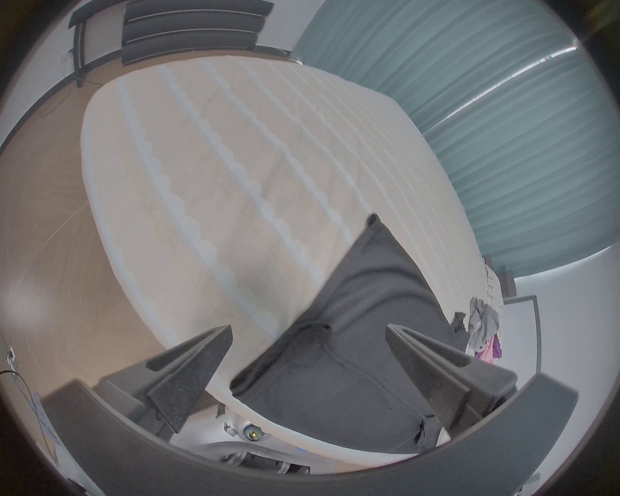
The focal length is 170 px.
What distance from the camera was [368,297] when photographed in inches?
8.40

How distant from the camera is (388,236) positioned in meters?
0.268

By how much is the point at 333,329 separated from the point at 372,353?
0.262ft

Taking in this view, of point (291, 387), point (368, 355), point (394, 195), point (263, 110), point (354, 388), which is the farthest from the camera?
point (394, 195)

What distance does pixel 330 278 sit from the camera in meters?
0.198

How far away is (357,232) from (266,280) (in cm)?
15.1

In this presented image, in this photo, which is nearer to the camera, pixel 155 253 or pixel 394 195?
pixel 155 253

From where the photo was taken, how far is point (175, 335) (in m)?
0.111

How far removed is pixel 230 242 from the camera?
0.500 ft

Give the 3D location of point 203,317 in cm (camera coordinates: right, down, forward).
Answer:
(-9.3, 6.0, 12.6)

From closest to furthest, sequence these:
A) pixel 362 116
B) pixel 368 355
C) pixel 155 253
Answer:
pixel 155 253, pixel 368 355, pixel 362 116

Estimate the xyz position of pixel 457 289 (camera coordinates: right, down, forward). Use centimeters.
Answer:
(50.1, 14.0, 44.0)

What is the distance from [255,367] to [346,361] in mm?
106

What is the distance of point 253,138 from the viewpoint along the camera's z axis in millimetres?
194

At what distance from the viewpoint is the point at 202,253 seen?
138 millimetres

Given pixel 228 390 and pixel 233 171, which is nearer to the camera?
pixel 228 390

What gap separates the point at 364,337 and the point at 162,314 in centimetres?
22.4

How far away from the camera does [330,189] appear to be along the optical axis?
9.40 inches

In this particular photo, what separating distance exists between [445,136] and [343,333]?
1652mm

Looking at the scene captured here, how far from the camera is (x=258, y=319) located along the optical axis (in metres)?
0.149

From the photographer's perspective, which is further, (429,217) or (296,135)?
(429,217)

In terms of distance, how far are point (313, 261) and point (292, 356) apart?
0.106 metres

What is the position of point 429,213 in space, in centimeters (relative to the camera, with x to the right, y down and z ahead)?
(36.2, -10.4, 43.2)
